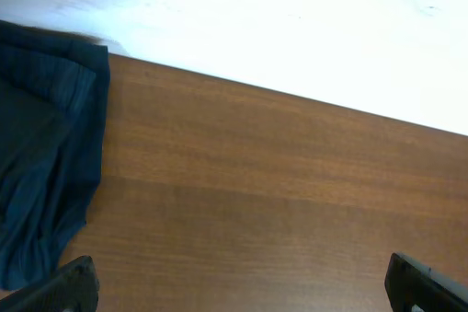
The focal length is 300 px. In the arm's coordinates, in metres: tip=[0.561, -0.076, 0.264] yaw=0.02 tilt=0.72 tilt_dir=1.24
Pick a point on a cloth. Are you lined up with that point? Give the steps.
Cloth: pixel (29, 75)
Where the gripper would land if it went straight down: (175, 240)
Error right in the image ≈ -0.155 m
Error up in the image ≈ 0.158 m
Image right, in the arm's axes = (cos(yaw), sin(yaw)) = (cos(0.02), sin(0.02)) = (1.000, 0.020)
Image up, in the arm's axes = (-sin(yaw), cos(yaw)) = (-0.020, 1.000)
Move = error right · image right + error up · image up = -0.155 · (1.000, 0.020) + 0.158 · (-0.020, 1.000) = (-0.158, 0.155) m
New position = tip + move = (0.561, -0.076) + (-0.158, 0.155) = (0.403, 0.079) m
Length of the move = √((-0.158)² + 0.155²) = 0.221 m
Lined up (within 0.02 m)? 0.221 ≥ 0.02, so no
